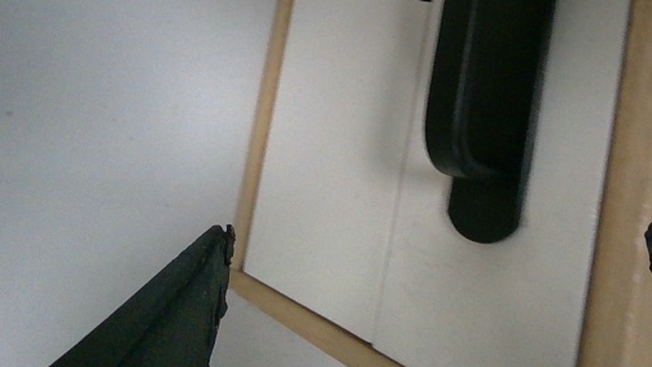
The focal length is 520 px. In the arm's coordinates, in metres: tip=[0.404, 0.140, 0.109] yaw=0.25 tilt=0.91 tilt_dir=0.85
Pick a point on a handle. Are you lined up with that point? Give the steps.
Handle: at (498, 8)
Going straight down, the gripper lands at: (78, 135)
Error right in the image ~ 0.067 m
Error up in the image ~ 0.052 m
Image right, in the arm's axes = (cos(yaw), sin(yaw)) = (cos(0.25), sin(0.25)) = (0.969, 0.247)
Image up, in the arm's axes = (-sin(yaw), cos(yaw)) = (-0.247, 0.969)
Move = error right * image right + error up * image up = 0.067 * (0.969, 0.247) + 0.052 * (-0.247, 0.969) = (0.052, 0.067) m
Goal = tip + move = (0.404, 0.140) + (0.052, 0.067) = (0.456, 0.207) m
Distance to move = sqrt(0.052**2 + 0.067**2) = 0.085 m
Lined up (within 0.02 m)? 0.085 >= 0.02, so no
